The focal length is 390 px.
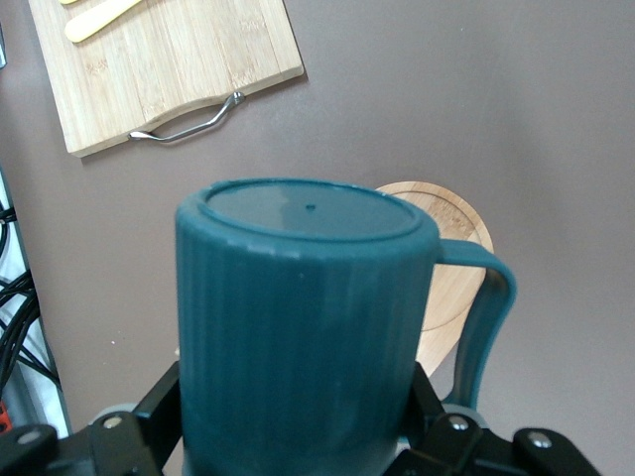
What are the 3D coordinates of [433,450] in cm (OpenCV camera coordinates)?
(2.7, 5.0, 9.2)

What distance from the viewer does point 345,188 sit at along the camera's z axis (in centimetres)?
14.0

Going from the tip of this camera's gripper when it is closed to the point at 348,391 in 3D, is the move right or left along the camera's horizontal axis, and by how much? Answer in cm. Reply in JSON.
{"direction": "right", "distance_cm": 1.8}

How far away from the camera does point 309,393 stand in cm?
10.0

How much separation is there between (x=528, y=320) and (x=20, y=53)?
0.555 m

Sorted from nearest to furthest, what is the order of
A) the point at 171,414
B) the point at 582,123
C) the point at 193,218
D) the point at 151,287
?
the point at 193,218 < the point at 171,414 < the point at 582,123 < the point at 151,287

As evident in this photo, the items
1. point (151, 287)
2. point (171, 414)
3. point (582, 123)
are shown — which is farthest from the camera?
point (151, 287)

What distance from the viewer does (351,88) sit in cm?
35.1

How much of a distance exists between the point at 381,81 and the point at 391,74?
0.42 inches

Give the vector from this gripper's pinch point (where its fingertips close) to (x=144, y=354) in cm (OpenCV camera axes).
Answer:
(-16.0, 4.6, 20.5)

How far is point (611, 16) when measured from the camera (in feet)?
1.063

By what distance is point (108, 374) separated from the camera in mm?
371

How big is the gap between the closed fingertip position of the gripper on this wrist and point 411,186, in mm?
222

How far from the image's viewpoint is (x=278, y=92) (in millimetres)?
360

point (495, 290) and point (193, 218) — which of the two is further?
point (495, 290)

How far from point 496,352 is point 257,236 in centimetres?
30.5

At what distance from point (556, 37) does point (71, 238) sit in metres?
0.487

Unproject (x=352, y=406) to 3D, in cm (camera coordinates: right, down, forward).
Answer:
(0.9, 4.5, 10.6)

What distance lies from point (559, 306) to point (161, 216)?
1.207 ft

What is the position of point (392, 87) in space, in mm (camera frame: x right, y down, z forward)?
(65, -140, 347)

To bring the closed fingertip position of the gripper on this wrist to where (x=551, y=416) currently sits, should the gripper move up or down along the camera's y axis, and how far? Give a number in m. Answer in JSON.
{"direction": "down", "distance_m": 0.084}

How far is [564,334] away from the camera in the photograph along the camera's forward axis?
1.053ft

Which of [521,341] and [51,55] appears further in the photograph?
[51,55]

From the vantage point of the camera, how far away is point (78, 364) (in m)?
0.373

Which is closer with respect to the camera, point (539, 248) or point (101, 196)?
point (539, 248)

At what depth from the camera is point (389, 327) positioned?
0.103m

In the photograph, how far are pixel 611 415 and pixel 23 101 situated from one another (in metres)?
0.621
